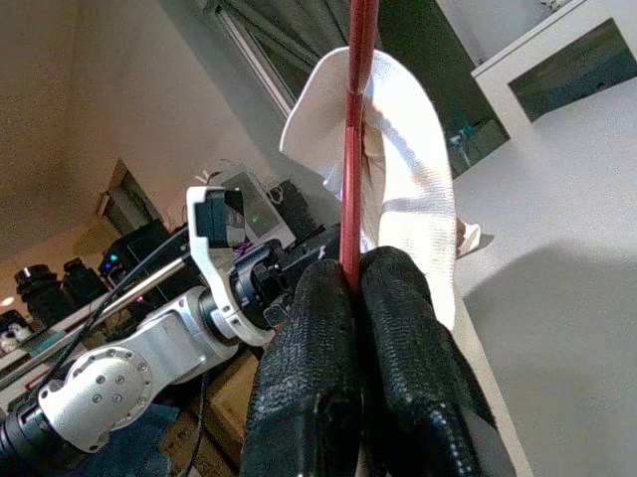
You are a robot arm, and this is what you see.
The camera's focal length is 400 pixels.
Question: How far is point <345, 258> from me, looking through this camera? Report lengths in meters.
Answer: Roughly 0.085 meters from the viewpoint.

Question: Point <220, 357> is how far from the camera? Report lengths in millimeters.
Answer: 306 millimeters.

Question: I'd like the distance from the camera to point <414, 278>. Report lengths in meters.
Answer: I'd say 0.084 meters.

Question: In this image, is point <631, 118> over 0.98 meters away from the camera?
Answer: No.

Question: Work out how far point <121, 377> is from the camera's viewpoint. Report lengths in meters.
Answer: Depth: 0.284 meters.

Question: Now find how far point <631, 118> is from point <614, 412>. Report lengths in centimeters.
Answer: Approximately 53.9 centimeters.

